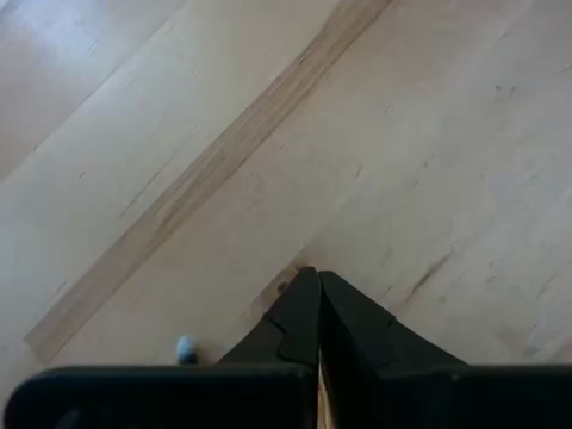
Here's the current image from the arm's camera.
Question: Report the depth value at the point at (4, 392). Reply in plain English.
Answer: The distance from the camera to the point at (4, 392) is 114 millimetres.

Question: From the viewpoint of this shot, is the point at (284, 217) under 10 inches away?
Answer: Yes

